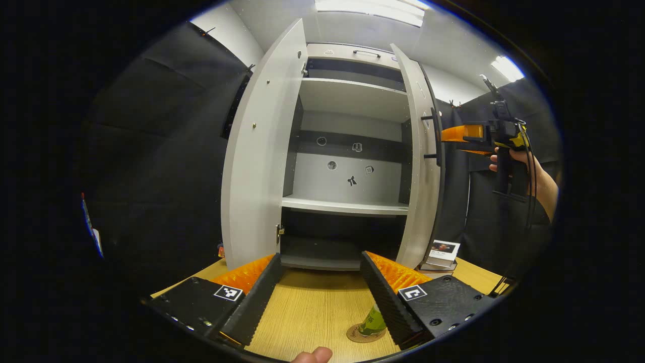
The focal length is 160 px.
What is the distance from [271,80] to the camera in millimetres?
208

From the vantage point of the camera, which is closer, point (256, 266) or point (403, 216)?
point (256, 266)

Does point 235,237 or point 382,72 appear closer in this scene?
point 235,237

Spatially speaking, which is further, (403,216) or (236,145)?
(403,216)

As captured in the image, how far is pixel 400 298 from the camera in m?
0.06

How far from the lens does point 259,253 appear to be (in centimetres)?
25.8

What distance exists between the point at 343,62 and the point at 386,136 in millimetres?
438

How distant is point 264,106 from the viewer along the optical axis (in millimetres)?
212

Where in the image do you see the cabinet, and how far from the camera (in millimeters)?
[347,150], 707 millimeters

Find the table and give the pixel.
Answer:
(312, 312)

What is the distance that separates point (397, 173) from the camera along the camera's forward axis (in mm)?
729

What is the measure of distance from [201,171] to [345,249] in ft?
2.81

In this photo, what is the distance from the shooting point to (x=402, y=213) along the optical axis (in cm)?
44.6

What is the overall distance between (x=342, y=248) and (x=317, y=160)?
0.43 m

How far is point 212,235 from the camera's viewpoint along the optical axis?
2.532 ft

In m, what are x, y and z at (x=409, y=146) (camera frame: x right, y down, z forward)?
(0.376, -0.191, 0.645)

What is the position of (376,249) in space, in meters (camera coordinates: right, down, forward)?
(0.200, 0.296, 0.584)

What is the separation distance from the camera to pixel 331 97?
1.804 feet

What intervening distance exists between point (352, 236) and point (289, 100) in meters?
0.67
